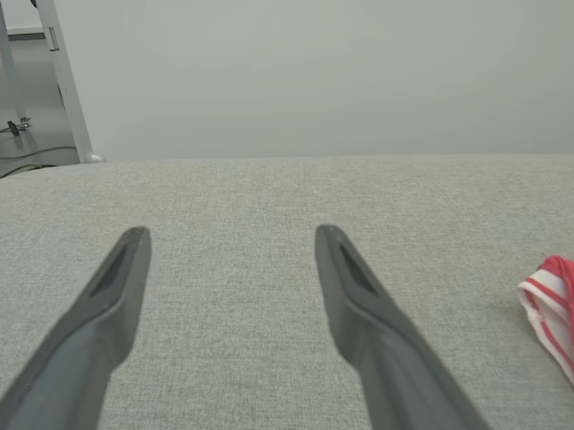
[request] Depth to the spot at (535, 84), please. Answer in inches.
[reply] 24.4 inches
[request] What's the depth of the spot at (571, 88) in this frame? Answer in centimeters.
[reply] 62.3 centimeters
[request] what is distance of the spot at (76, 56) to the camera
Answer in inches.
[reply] 23.4 inches
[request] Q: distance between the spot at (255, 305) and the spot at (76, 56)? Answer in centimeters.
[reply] 54.5 centimeters
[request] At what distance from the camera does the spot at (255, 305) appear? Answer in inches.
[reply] 10.1 inches
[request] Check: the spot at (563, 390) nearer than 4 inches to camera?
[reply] no
